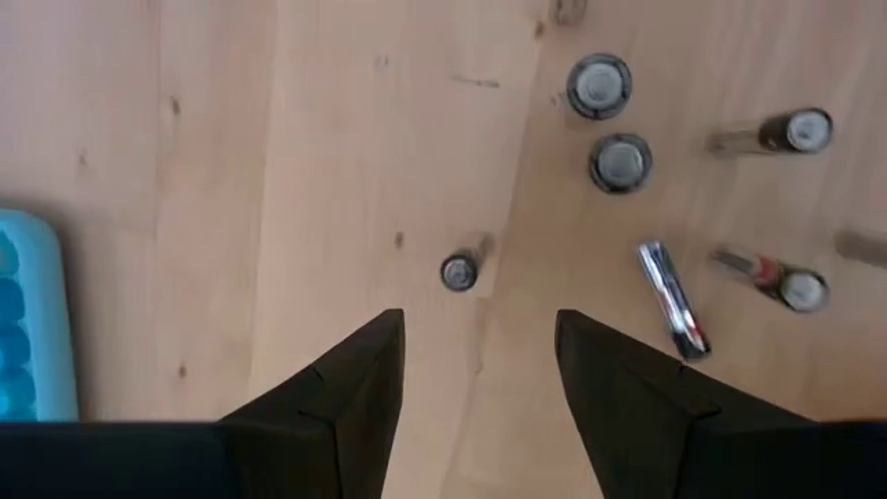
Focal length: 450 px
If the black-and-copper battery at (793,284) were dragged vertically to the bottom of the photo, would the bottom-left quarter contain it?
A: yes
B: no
B: no

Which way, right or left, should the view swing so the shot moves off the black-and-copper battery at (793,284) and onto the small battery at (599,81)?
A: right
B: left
B: left

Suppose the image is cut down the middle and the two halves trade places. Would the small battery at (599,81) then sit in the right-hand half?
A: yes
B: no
B: no

